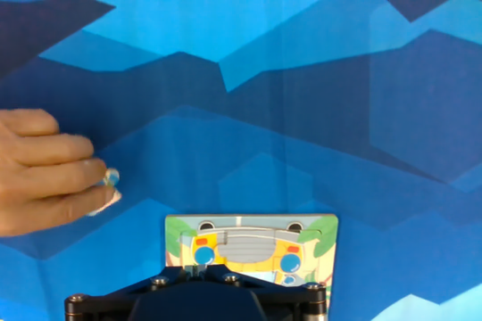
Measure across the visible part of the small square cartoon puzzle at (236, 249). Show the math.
Physical span: about 14.9 cm
Endpoints: (166, 242), (334, 259)
Apparent span = sqrt((334 - 166)^2 + (259 - 242)^2) = 169 px
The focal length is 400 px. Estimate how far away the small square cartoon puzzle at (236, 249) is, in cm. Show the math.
Depth = focal length * physical span / apparent span = 400 * 14.9 / 169 = 35.3 cm
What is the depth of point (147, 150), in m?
0.326
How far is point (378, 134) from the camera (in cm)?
32.6
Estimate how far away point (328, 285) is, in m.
0.365
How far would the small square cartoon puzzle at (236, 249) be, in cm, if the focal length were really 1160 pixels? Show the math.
Depth = focal length * physical span / apparent span = 1160 * 14.9 / 169 = 102.3 cm
